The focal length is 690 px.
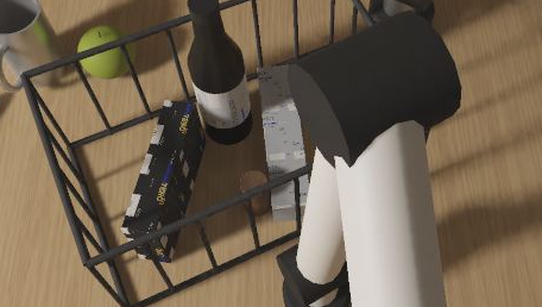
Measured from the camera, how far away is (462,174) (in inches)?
32.29

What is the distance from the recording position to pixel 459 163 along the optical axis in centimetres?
82.7

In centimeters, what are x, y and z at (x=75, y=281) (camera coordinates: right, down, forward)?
(-21.3, 14.0, 78.8)

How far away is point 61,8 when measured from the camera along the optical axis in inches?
38.34

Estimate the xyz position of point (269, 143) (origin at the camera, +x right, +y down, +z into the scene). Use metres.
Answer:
(-0.001, -0.012, 0.810)

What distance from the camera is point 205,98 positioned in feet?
2.530

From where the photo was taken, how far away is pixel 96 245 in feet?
2.386

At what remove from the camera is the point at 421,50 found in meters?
0.299

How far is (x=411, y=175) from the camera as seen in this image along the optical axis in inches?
11.81

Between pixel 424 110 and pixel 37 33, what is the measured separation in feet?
2.124

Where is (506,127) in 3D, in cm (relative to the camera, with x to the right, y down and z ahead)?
(30.0, -3.2, 84.7)

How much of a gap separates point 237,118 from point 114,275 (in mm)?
220

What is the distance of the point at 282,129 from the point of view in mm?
818

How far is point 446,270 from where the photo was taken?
0.765m

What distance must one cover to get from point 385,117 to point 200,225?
38.8cm
